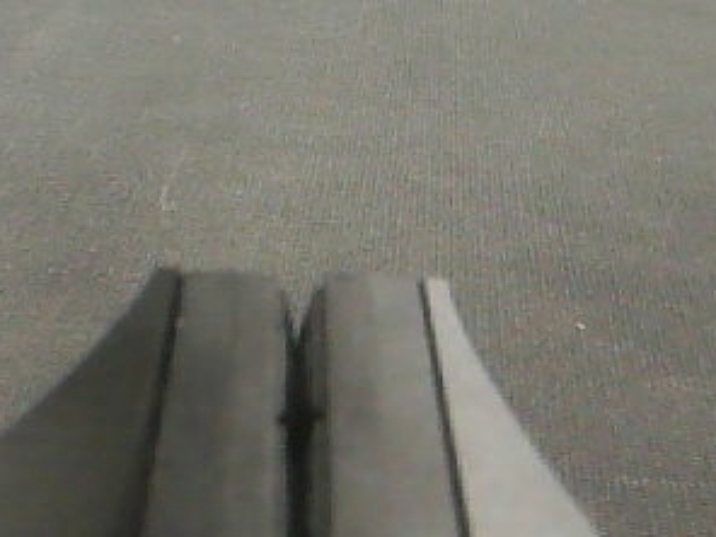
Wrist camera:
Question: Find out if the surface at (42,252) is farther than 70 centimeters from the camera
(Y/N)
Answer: N

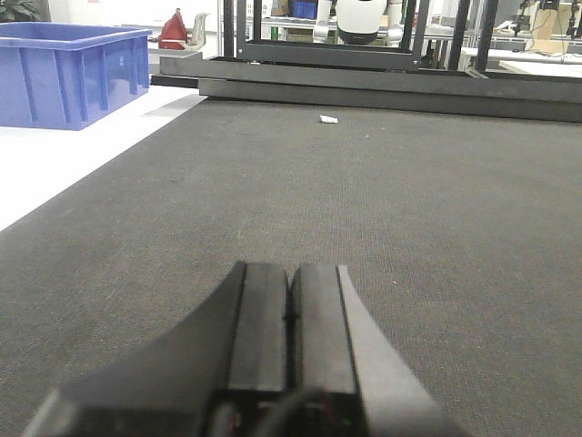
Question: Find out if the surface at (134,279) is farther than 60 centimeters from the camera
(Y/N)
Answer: N

